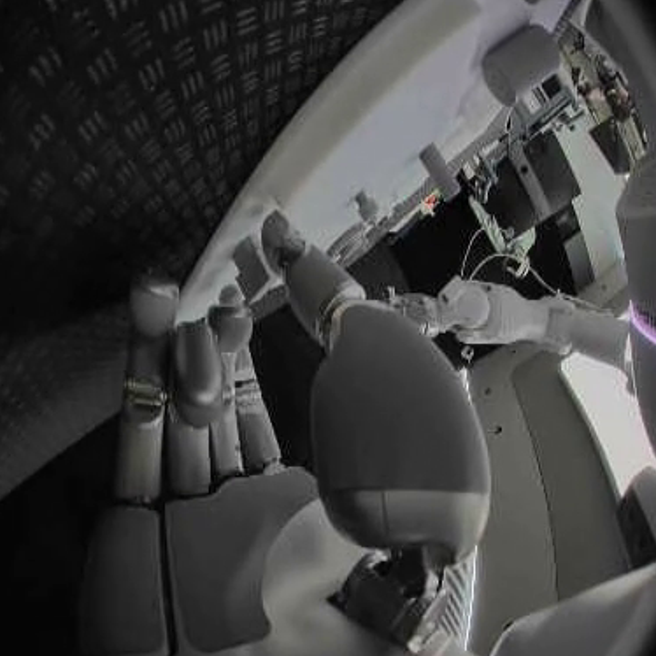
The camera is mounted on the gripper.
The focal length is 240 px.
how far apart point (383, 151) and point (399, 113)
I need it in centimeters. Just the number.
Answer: 2.6
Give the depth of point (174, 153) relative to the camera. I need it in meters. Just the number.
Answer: 0.054
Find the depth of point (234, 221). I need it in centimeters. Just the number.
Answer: 10.1
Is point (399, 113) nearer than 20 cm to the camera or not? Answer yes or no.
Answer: yes
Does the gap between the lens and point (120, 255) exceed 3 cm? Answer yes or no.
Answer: yes
